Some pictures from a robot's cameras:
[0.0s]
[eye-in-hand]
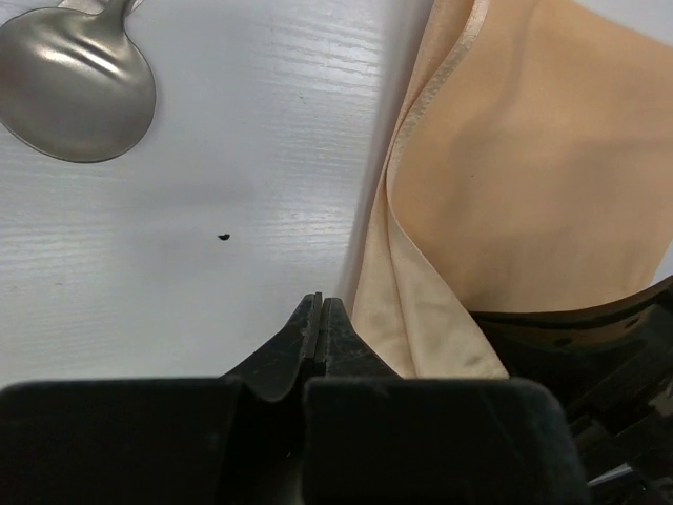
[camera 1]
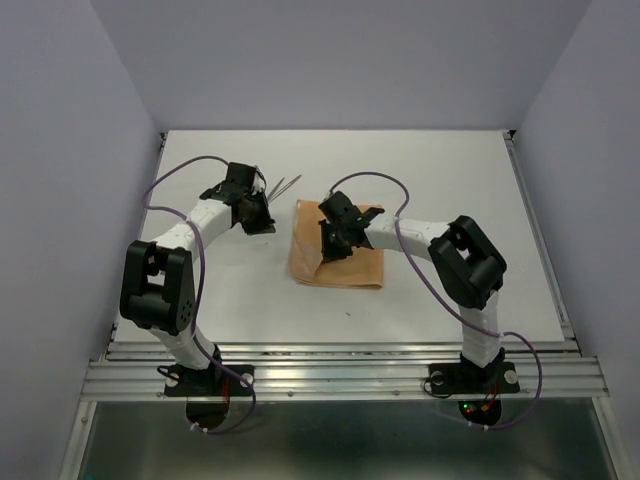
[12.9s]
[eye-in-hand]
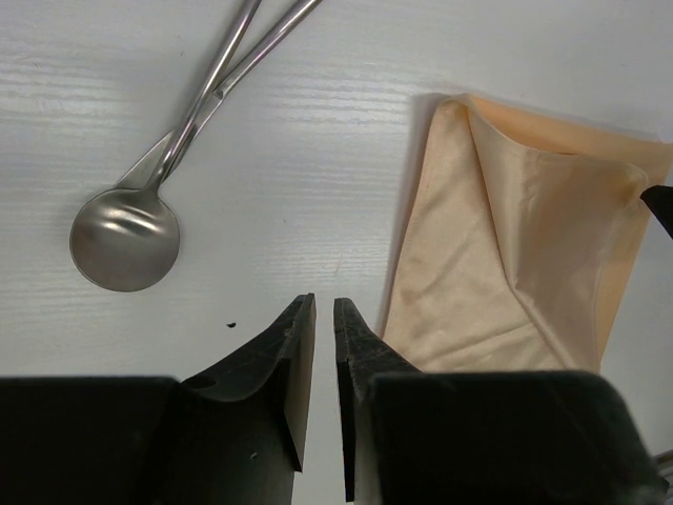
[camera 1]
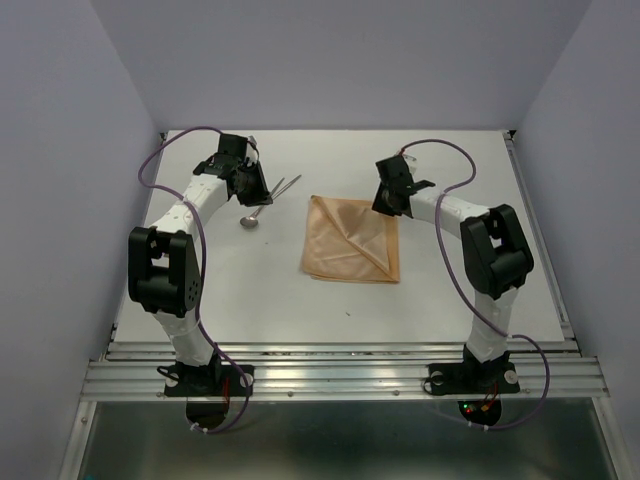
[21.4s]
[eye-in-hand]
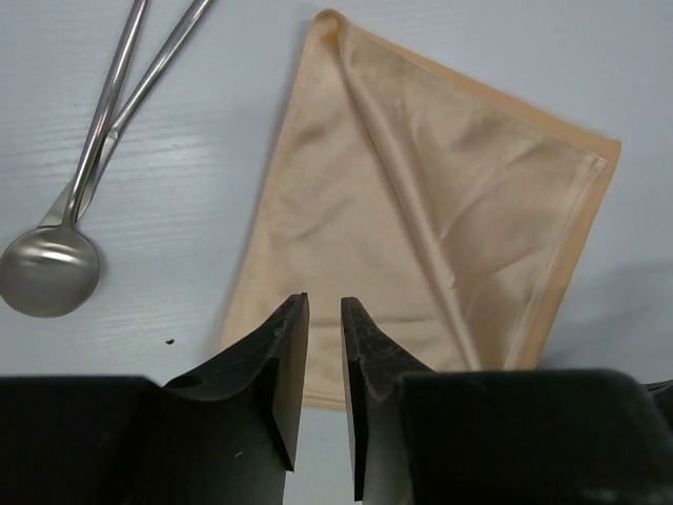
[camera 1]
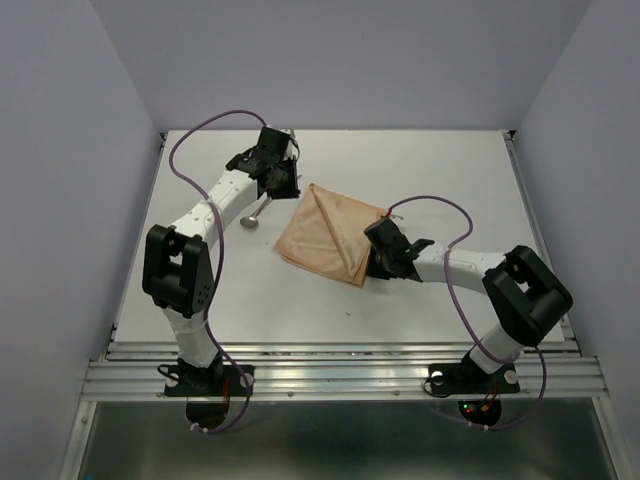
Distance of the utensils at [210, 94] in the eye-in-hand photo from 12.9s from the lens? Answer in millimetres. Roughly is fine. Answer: 208 mm.
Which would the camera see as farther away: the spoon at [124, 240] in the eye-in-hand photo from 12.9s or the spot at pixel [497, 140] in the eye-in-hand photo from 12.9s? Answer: The spot at pixel [497, 140] in the eye-in-hand photo from 12.9s.
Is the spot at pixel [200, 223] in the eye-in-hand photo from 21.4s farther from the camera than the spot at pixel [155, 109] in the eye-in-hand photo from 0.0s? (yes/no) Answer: Yes.
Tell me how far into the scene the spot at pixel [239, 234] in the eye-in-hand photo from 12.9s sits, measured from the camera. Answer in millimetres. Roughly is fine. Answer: 239 mm.
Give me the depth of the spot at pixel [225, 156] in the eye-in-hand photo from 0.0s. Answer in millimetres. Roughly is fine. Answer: 179 mm.
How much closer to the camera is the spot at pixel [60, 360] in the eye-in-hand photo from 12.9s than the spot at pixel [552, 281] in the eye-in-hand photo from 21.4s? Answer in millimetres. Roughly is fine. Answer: 108 mm.
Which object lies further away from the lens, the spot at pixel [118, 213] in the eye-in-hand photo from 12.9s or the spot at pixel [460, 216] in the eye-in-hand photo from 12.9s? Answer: The spot at pixel [460, 216] in the eye-in-hand photo from 12.9s.
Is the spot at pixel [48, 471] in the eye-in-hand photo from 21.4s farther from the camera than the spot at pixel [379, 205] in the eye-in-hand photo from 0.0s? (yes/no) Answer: No.
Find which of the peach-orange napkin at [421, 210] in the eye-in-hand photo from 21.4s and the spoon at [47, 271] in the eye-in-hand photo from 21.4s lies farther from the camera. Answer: The peach-orange napkin.
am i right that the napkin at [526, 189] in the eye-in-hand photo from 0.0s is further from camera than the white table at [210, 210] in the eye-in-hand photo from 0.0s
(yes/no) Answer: Yes.
